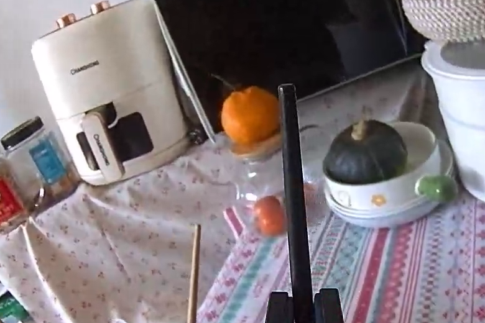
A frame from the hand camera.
To reach the dark squash from the image centre, should the gripper move towards or away from the image's left edge?
Away from.

Suppose the dark squash moved straight down the image without any sideways drift. Would it end up in the left half of the frame?
No.

